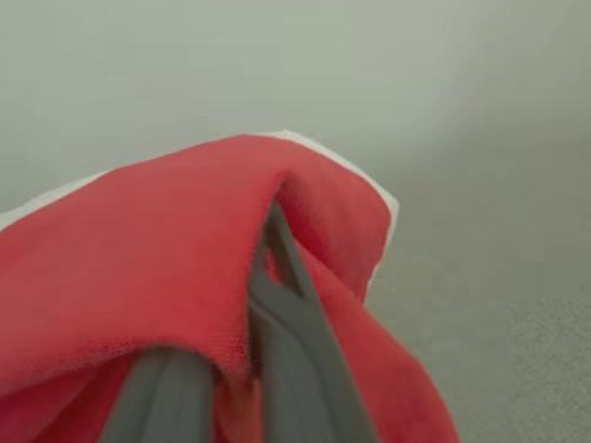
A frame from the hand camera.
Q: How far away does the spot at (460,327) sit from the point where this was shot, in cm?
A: 37
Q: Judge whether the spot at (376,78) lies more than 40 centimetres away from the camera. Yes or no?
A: yes
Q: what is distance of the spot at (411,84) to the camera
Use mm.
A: 743
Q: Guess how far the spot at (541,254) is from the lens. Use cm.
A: 44
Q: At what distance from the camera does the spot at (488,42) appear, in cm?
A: 75
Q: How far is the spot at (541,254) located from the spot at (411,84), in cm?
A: 36
